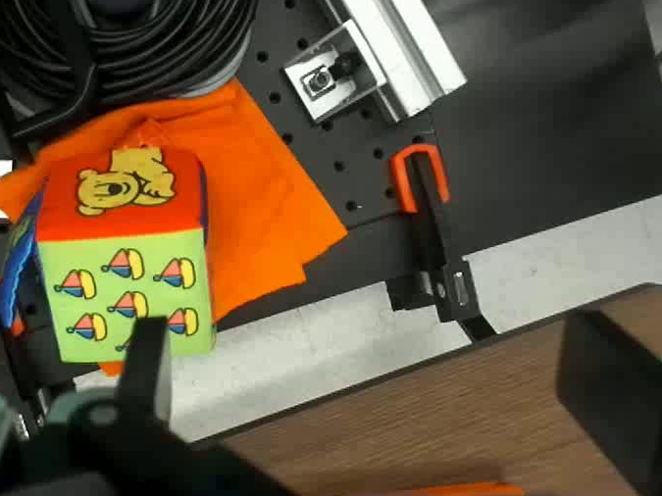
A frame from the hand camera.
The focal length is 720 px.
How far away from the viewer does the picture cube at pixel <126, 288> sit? About 13.8 in.
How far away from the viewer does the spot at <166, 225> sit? About 13.8 in.
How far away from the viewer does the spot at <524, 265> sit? About 51.1 in.
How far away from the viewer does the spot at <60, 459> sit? About 4.2 in.
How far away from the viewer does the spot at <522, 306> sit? About 51.2 in.
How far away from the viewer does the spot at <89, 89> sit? About 15.3 in.
